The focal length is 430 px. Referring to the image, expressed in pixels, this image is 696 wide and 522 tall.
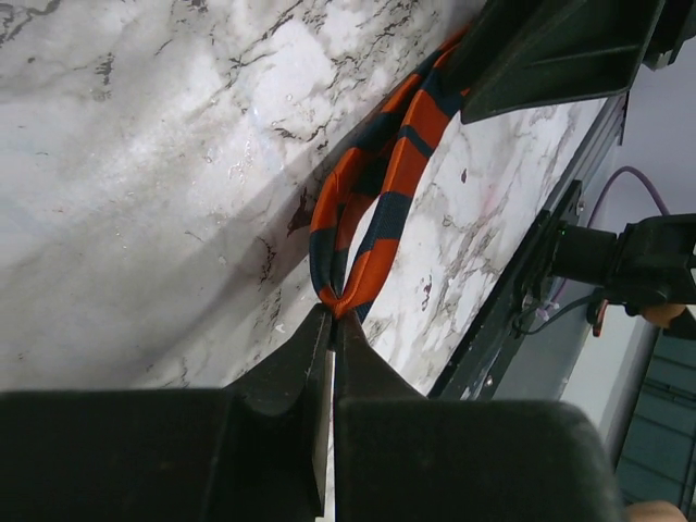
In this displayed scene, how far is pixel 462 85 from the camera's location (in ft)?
0.737

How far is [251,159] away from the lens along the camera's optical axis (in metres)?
0.151

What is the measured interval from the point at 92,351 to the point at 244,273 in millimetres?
56

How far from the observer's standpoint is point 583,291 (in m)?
0.643

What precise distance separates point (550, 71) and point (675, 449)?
2.474 metres

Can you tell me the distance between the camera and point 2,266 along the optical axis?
0.103 meters

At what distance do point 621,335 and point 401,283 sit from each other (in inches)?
104.90

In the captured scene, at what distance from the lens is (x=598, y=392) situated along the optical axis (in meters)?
2.260

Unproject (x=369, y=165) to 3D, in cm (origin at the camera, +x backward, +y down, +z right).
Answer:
(-18.9, -4.4, 0.8)

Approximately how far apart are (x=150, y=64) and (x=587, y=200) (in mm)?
633

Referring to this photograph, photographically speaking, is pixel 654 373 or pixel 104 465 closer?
pixel 104 465

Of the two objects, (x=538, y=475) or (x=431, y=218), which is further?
(x=431, y=218)

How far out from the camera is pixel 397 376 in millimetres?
86

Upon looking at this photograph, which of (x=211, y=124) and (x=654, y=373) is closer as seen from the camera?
(x=211, y=124)

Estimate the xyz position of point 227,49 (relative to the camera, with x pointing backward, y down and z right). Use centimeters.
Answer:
(-13.4, -6.9, -3.9)

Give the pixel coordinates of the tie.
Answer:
(381, 208)

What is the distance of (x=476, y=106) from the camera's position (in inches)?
8.18

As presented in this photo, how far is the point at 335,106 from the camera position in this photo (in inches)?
6.96
